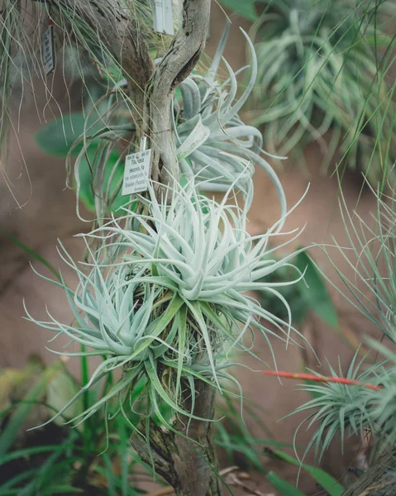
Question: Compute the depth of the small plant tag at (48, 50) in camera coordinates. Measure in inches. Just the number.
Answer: 48.4

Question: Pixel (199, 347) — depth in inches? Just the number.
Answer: 41.2

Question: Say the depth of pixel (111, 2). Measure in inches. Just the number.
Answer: 43.2

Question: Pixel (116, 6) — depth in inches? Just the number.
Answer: 43.4

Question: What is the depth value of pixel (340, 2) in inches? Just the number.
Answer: 69.5

